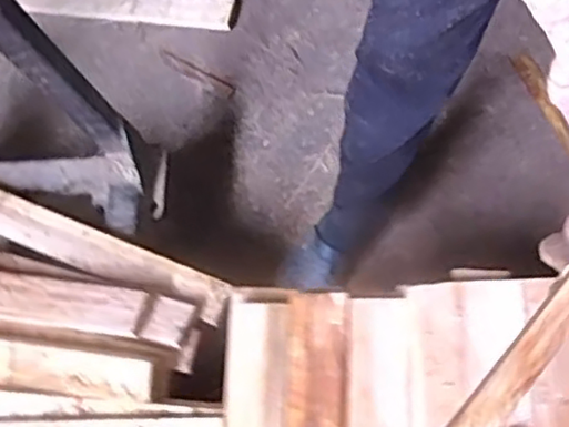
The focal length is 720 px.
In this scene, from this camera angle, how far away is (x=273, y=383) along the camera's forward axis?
628 mm

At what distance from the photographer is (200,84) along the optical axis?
4.054 feet

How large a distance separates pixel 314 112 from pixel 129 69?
322 mm

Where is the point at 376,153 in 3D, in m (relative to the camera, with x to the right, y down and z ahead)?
(0.109, -0.069, 0.835)

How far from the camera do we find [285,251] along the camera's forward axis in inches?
43.26

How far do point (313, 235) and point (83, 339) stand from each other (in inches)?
13.58

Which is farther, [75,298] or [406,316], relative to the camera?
[75,298]

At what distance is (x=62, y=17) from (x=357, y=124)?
0.71m

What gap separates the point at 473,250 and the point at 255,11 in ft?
1.81

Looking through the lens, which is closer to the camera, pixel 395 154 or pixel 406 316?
pixel 406 316

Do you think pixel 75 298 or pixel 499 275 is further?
pixel 75 298

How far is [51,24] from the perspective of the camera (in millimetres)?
1319

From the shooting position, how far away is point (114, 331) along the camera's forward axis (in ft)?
2.85

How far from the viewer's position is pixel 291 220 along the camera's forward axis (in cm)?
112.5

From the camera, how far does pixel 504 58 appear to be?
1.15 m

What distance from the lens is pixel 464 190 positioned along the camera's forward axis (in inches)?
43.41

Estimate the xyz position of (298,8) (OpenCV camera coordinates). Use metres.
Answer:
(0.031, -0.349, 1.263)

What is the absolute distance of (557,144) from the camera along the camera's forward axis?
3.607ft

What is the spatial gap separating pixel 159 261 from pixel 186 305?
0.248 feet

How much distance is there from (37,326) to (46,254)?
0.11 metres

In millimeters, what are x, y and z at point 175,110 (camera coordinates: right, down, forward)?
(-168, -165, 1230)
